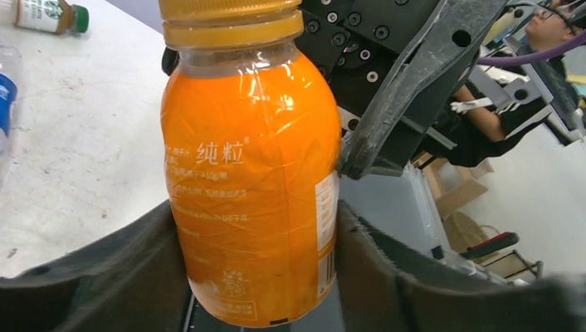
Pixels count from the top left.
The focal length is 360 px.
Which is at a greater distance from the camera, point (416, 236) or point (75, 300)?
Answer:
Point (416, 236).
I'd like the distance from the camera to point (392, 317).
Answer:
Approximately 70 mm.
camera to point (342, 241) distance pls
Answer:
Approximately 117 mm.
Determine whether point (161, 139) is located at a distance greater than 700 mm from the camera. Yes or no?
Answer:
No.
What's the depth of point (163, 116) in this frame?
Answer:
Approximately 100 mm.
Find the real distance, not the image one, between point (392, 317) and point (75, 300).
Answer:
Approximately 58 mm.
